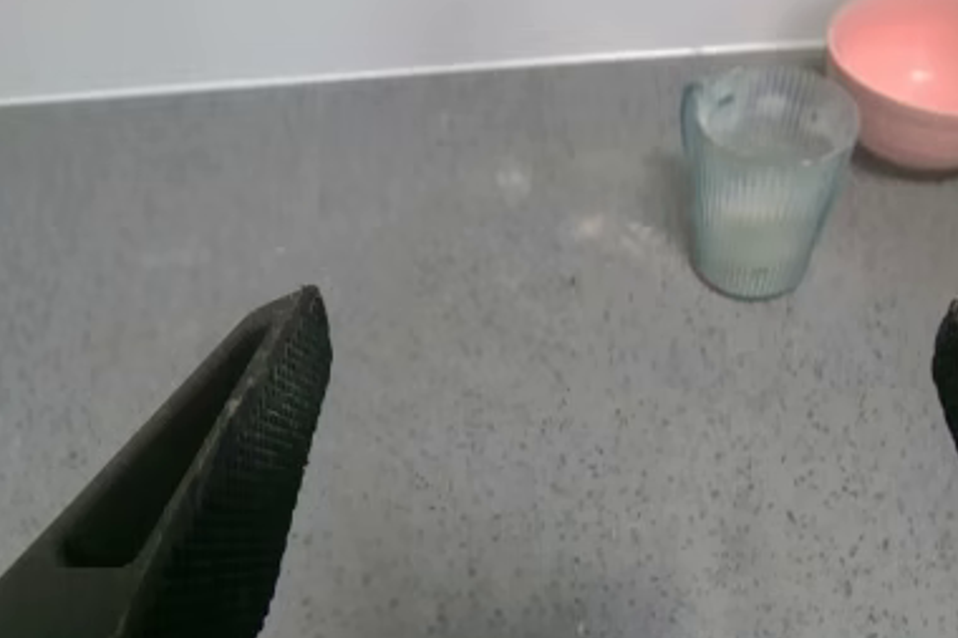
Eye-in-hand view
length of the cup located at 767,117 = 5.0 inches.
depth of the cup located at 767,117 = 18.1 inches.
the cup located at 767,117_width = 2.9 inches.
